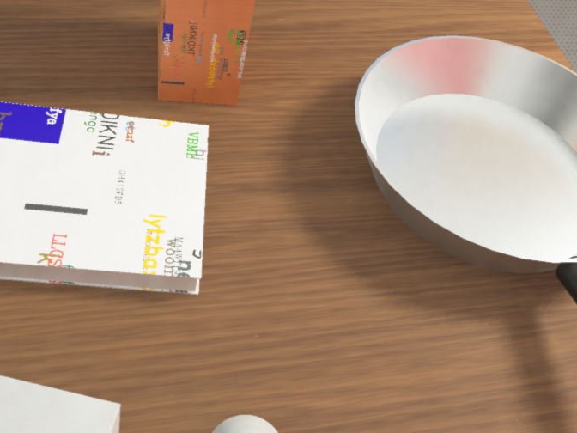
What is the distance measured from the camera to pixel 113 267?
0.50m

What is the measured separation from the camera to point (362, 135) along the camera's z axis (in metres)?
0.58

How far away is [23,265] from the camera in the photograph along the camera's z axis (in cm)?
49.6

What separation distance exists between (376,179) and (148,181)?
0.17 metres

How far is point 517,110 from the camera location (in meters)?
0.70

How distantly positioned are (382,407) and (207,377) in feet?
0.35

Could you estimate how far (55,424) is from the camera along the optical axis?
408 millimetres

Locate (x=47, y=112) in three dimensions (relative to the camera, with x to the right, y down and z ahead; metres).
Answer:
(-0.170, -0.073, 0.577)

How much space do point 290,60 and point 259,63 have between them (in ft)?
0.09

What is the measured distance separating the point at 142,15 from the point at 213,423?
1.247ft

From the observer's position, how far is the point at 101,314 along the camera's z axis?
1.640 feet

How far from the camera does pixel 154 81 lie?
0.65 metres

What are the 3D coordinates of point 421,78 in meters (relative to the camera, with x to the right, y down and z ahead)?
(0.112, -0.116, 0.682)

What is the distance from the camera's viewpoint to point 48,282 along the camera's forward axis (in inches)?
19.96

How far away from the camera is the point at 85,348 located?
0.48 metres

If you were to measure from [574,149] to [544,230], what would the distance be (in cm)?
10.8

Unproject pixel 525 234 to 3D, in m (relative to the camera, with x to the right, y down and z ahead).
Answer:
(0.178, 0.014, 0.605)

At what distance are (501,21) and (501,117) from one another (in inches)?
5.96
